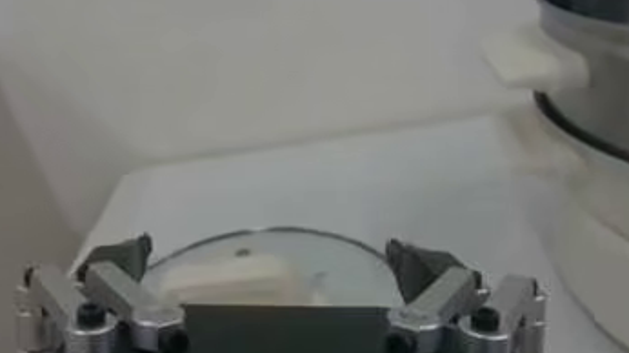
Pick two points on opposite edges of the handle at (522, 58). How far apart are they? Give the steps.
True span ≈ 5.6 cm
Edge pixels: (484, 58), (582, 58)
Span in pixels = 582 - 484 = 98 px
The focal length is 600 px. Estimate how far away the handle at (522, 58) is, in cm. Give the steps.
Depth = focal length × true span / span in pixels = 600 × 5.6 / 98 = 34.3 cm
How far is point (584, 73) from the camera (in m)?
0.330
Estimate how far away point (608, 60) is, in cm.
31.1
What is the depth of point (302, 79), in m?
0.740
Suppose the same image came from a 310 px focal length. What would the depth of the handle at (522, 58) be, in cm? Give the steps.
Depth = focal length × true span / span in pixels = 310 × 5.6 / 98 = 17.7 cm
